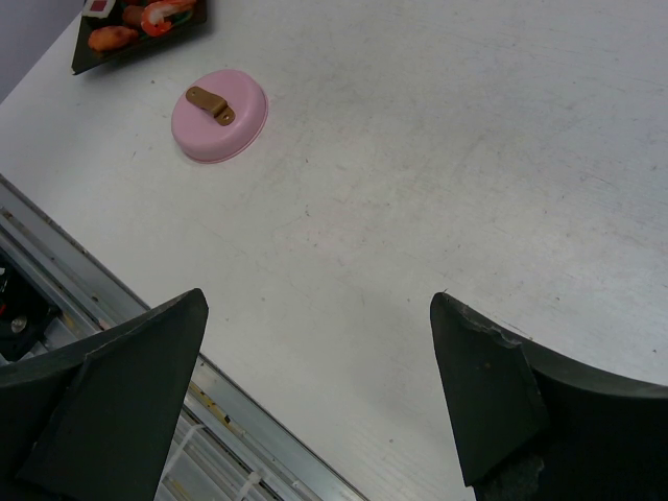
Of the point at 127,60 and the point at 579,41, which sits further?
the point at 127,60

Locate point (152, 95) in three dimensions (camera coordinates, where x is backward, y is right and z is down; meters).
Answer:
(-0.505, -0.226, -0.201)

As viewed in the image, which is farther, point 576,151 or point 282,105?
point 282,105

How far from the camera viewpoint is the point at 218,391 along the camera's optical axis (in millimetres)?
347

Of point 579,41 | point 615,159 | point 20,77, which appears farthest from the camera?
point 20,77

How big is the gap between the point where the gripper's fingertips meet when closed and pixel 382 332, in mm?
180

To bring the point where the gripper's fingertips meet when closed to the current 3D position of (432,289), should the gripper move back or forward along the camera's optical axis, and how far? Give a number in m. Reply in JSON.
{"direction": "forward", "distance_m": 0.169}

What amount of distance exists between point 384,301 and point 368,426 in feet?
0.310

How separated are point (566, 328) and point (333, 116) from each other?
0.279 meters

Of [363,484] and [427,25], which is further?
[427,25]

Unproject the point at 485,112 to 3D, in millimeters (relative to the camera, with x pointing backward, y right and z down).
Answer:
(-358, 133, -127)

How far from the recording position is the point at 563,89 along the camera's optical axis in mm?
343

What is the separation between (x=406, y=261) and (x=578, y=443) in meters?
0.273

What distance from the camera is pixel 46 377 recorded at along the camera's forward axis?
2.82 inches

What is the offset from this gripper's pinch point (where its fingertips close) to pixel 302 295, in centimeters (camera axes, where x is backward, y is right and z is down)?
(-20.0, -2.1, 1.7)

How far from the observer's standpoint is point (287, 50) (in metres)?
0.460

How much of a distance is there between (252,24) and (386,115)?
0.776 feet

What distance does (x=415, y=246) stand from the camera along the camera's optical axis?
1.098ft

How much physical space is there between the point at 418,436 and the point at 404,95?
30.0 centimetres

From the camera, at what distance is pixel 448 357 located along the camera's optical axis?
12.9 centimetres

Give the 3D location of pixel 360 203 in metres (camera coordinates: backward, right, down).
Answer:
(-0.364, 0.023, -0.048)

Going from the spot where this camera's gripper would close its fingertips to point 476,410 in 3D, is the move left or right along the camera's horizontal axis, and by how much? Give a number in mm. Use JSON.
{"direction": "right", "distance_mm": 43}

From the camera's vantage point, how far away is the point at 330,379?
318 millimetres

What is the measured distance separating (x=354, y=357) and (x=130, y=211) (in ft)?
0.985

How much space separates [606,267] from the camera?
286 millimetres

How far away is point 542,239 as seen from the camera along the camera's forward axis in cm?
30.6

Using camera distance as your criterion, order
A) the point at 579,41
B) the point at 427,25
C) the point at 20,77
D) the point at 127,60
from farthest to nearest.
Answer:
the point at 20,77 → the point at 127,60 → the point at 427,25 → the point at 579,41
